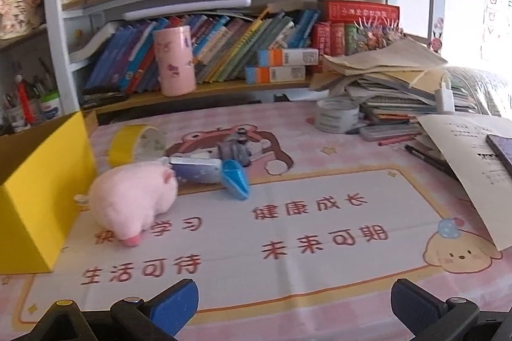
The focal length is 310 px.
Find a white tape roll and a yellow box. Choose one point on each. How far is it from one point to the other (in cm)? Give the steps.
White tape roll: pixel (337, 116), depth ≈ 51.9 cm
Yellow box: pixel (28, 176), depth ≈ 23.5 cm
Offset in the image plane ≈ 37.5 cm
Depth offset = 51.9 − 23.5 = 28.4 cm
Total distance = √(offset in the image plane² + depth offset²) = √(37.5² + 28.4²) = 47.0 cm
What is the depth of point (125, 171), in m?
0.29
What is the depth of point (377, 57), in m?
0.59
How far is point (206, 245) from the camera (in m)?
0.31
